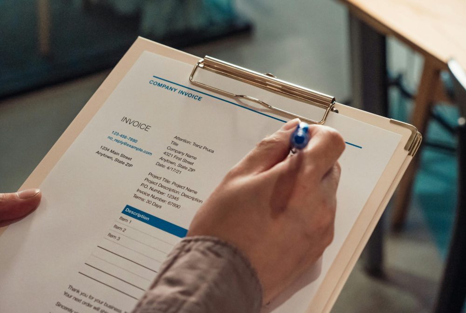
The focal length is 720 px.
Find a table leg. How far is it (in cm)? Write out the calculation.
Pixel: (370, 102)
Opposite edges: (362, 22), (377, 274)
Apparent size = √((377 - 362)² + (274 - 22)²) = 252 px
Physical size ≈ 55.0 cm
Distance from the camera = focal length · physical size / apparent size = 720 · 55.0 / 252 = 157.1 cm
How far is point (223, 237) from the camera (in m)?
0.745
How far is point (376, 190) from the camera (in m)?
0.819
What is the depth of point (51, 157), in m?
0.891
